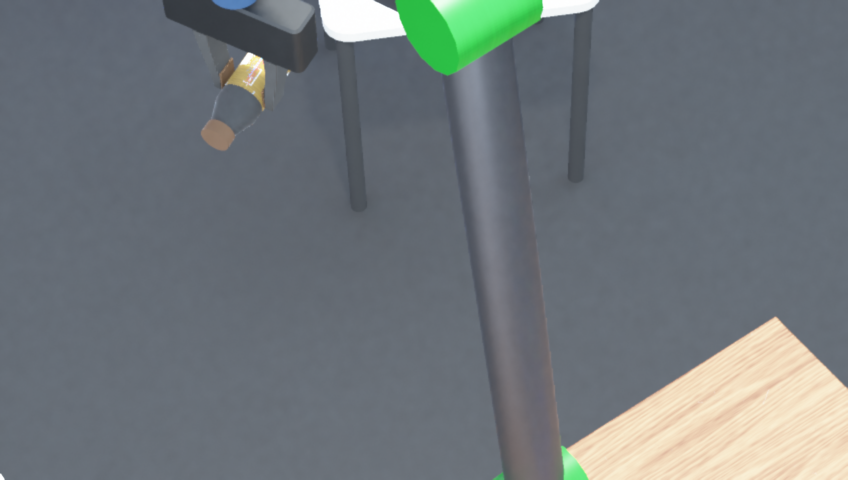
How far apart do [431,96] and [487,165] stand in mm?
2092

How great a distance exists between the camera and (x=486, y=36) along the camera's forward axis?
1.468 meters

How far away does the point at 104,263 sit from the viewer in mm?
3451

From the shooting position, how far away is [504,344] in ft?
5.671

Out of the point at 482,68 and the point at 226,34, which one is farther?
the point at 226,34

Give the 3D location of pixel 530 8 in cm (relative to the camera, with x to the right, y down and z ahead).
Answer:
(7.8, -16.9, 148.3)

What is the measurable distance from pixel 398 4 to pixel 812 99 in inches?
88.46

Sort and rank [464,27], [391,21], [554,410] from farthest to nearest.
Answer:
[391,21] → [554,410] → [464,27]

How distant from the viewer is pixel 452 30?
4.754 ft

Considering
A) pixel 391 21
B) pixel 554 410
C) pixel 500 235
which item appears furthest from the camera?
pixel 391 21

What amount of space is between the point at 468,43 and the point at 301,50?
0.414 meters

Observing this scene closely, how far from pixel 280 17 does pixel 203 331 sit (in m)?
1.588

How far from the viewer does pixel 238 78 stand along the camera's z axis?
1961 mm

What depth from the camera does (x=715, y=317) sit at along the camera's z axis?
3.349 m

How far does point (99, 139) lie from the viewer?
11.868 feet

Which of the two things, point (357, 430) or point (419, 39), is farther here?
point (357, 430)

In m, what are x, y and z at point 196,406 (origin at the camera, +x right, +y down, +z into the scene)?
(-0.366, 0.268, 3.273)

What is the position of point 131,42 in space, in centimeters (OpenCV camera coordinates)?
(-54.0, -36.5, 375.6)

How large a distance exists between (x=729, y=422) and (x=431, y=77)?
1643 mm

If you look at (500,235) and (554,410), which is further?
(554,410)

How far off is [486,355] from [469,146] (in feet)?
0.872

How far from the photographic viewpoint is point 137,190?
3545 millimetres

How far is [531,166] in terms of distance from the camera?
3.552 meters
